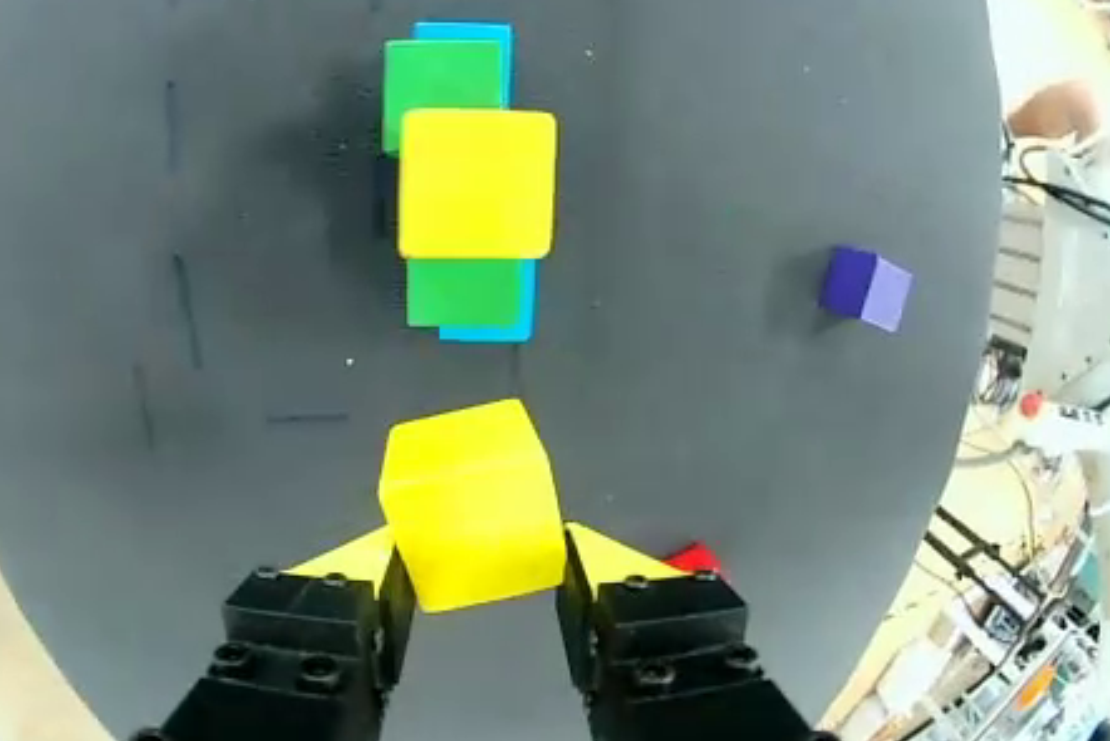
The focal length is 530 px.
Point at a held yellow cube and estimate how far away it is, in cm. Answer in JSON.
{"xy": [473, 508], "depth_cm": 9.0}
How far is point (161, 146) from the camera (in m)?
0.17
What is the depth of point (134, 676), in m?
0.25
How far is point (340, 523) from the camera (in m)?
0.22
